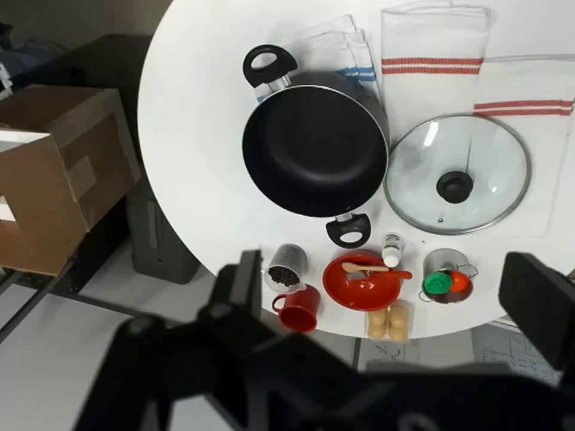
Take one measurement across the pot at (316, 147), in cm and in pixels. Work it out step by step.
Real size ≈ 25.9 cm
Edges: (279, 206), (340, 76)
Size in the image = sqrt((340 - 279)^2 + (206 - 76)^2) = 144 px
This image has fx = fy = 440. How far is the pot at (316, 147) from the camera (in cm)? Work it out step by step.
Distance = focal length * real size / size in the image = 440 * 25.9 / 144 = 79.1 cm
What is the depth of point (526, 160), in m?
0.747
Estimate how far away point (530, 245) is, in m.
0.849
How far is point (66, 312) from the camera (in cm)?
173.8
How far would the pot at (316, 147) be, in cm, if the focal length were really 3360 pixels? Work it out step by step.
Distance = focal length * real size / size in the image = 3360 * 25.9 / 144 = 604.3 cm
